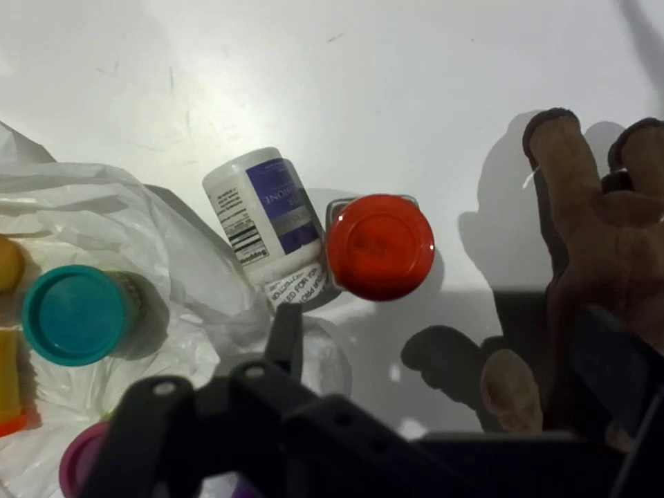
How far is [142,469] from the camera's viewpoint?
0.09 meters

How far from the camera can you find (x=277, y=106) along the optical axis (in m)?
0.30

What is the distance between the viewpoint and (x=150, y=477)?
8.4 cm

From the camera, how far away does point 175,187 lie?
308 mm

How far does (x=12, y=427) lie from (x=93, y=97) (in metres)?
0.19

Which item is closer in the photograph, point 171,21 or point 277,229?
point 277,229

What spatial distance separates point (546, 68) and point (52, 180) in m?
0.28

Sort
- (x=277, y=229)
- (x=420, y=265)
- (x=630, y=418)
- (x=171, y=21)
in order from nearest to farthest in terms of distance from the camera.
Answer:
(x=630, y=418) < (x=420, y=265) < (x=277, y=229) < (x=171, y=21)

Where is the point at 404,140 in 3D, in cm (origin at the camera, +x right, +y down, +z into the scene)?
(4.4, -6.6, 30.6)

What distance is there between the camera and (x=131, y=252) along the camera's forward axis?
0.29m

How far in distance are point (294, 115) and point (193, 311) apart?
13.1 cm

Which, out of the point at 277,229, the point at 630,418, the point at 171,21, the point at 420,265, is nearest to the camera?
the point at 630,418

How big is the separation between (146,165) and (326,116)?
0.364ft

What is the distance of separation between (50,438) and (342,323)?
7.46 inches

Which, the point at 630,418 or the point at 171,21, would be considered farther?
the point at 171,21

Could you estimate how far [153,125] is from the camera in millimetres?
304

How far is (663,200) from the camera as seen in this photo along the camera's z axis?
0.745 feet

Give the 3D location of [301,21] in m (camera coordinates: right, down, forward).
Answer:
(-0.018, -0.134, 0.300)

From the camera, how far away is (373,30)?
30.1 cm

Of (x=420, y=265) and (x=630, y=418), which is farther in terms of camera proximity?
(x=420, y=265)

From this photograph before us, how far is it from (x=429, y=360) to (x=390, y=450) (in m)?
0.24

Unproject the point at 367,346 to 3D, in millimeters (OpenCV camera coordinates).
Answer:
(22, 61, 317)

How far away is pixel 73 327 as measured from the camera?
0.26m
